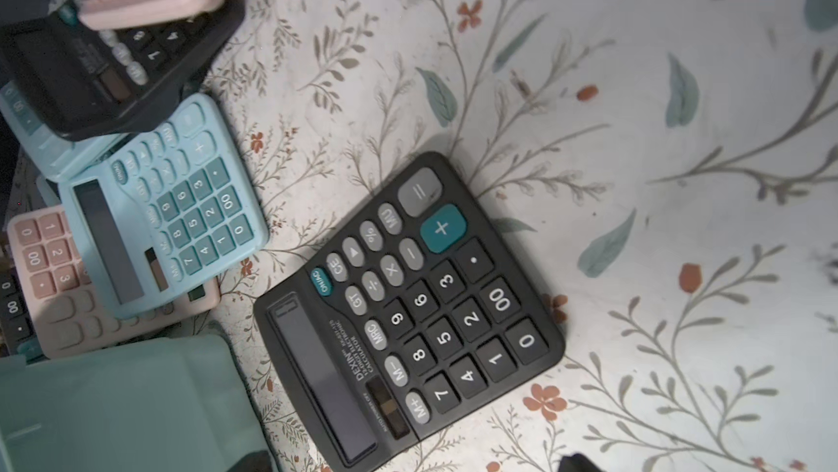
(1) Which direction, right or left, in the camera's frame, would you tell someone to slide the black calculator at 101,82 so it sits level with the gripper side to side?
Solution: Right
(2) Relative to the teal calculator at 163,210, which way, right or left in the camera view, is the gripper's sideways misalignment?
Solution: Right
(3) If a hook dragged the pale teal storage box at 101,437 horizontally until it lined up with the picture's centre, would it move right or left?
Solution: Right
